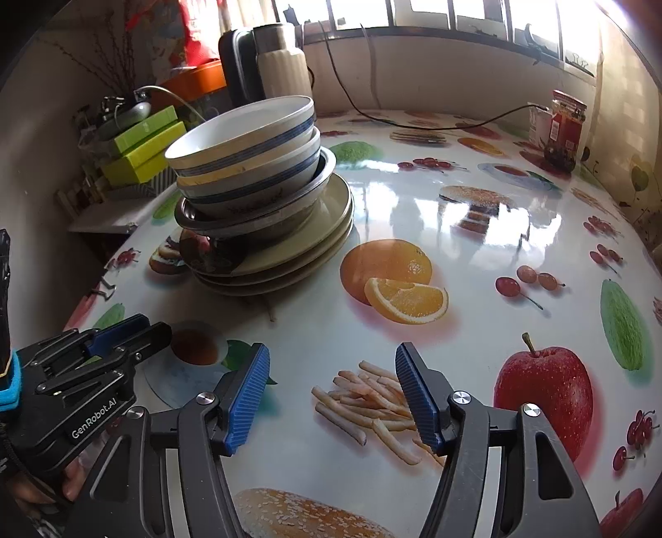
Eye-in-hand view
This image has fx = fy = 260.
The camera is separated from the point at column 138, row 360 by 12.0 centimetres.
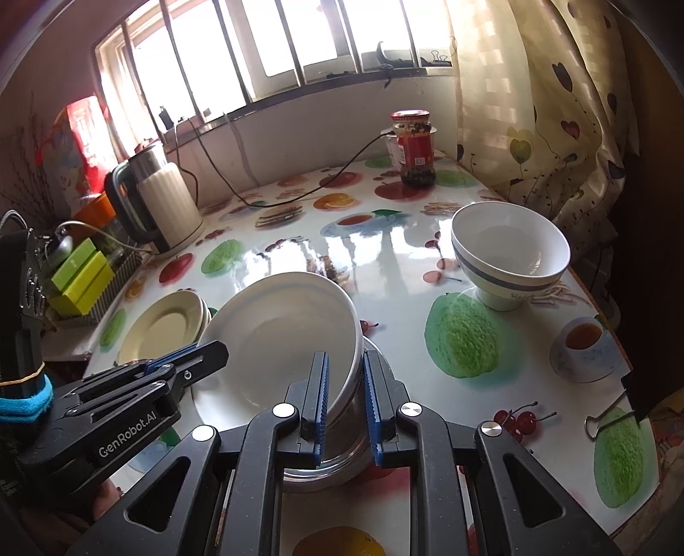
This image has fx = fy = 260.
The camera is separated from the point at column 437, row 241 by 31.1 centimetres.
